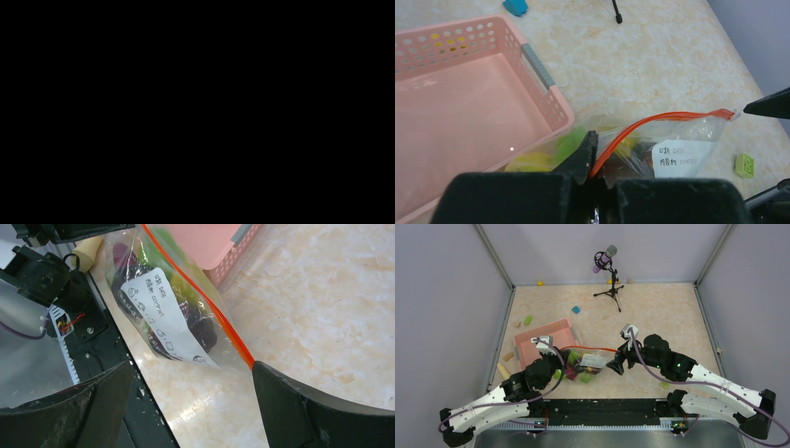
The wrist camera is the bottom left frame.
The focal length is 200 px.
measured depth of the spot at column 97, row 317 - 17.0 in
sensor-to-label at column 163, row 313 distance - 8.5 in
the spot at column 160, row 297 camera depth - 8.4 in
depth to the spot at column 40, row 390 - 16.4 in
